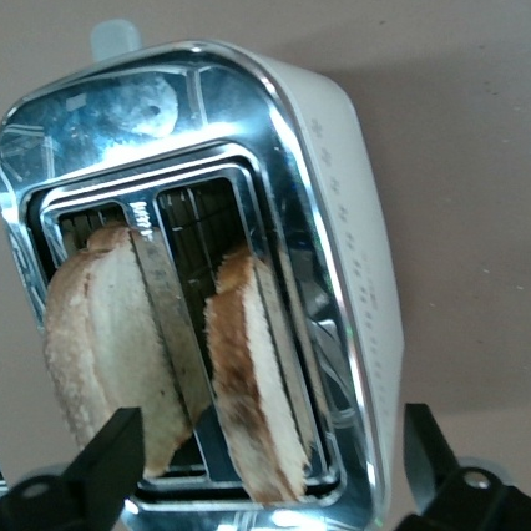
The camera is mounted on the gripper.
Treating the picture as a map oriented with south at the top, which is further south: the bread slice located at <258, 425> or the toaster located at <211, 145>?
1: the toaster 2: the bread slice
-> 1
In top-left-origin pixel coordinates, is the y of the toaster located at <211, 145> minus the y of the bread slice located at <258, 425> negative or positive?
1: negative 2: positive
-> 1
